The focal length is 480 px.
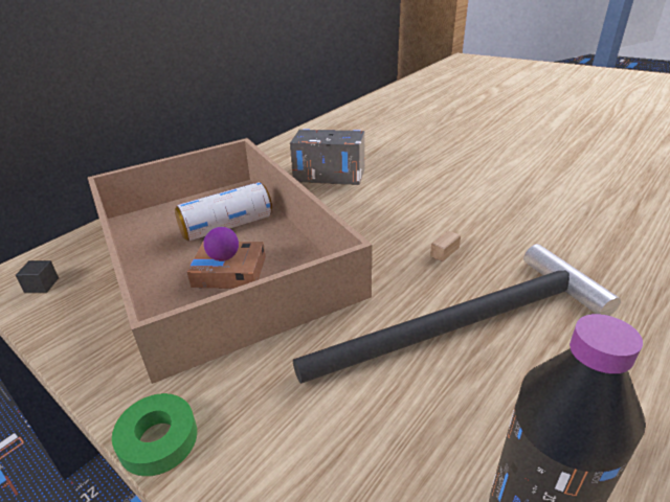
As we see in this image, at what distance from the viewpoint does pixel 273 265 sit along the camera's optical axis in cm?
62.2

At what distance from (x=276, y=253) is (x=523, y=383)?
400mm

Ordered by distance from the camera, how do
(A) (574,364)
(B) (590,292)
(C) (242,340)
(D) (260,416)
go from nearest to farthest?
(A) (574,364)
(D) (260,416)
(C) (242,340)
(B) (590,292)

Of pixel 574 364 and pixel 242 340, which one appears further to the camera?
pixel 242 340

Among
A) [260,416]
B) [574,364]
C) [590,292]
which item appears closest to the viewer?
[574,364]

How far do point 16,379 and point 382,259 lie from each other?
0.827 meters

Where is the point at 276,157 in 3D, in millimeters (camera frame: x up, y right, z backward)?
(180, -113, -915)

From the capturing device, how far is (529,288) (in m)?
0.538

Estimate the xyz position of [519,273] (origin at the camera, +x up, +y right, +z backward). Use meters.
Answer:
(-0.027, 0.221, -0.600)

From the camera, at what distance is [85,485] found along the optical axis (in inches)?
44.02

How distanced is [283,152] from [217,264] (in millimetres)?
412

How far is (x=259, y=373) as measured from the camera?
47.6 centimetres

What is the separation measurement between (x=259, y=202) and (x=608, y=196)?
517 millimetres

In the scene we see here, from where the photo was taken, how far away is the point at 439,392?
45.5 centimetres

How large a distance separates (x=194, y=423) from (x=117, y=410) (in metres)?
0.088

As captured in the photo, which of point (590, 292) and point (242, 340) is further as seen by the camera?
point (590, 292)

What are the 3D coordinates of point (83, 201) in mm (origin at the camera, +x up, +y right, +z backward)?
(101, -511, -932)

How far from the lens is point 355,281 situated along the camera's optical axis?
54.2 cm

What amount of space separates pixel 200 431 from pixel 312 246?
0.990ft

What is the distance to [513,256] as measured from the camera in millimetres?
628

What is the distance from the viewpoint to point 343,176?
80.1cm

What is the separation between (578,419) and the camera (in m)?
0.267
